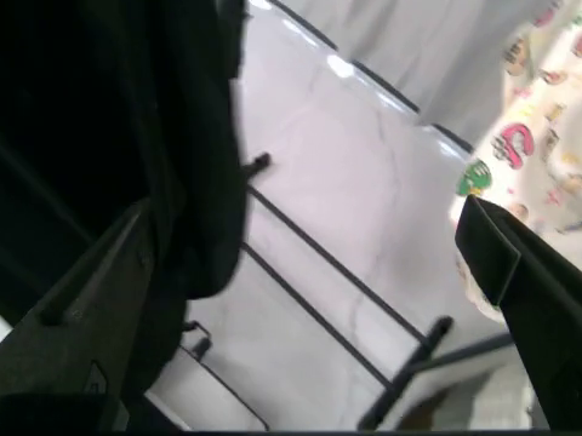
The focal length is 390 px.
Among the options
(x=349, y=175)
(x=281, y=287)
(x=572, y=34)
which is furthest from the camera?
(x=349, y=175)

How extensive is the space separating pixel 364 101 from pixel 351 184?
15.06 inches

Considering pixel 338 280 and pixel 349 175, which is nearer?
pixel 338 280

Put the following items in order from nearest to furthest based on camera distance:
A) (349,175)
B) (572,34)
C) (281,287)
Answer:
(572,34), (281,287), (349,175)

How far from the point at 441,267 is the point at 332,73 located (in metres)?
0.829

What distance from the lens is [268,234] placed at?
1.153m

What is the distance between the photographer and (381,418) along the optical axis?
0.963 metres

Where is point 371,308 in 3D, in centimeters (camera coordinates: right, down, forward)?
(22.7, 25.4, 110.9)

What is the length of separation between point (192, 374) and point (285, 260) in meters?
0.464

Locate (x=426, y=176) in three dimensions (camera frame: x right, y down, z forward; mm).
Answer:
(471, -146, 1373)

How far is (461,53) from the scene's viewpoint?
123.6 centimetres

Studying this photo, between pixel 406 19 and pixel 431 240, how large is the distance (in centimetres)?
75.7

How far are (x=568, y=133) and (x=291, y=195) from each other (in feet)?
2.830

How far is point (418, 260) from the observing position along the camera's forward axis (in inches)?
47.84

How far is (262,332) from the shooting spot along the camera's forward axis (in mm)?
1017

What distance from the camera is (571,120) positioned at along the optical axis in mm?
433

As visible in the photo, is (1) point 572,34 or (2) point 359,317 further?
(2) point 359,317

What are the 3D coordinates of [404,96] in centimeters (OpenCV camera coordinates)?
(43.0, -46.3, 149.2)

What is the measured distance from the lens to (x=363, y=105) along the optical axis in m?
1.467

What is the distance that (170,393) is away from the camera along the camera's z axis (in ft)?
2.301

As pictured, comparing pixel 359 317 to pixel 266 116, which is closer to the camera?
pixel 359 317

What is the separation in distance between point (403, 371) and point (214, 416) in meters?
0.549

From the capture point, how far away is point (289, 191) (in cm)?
124.2
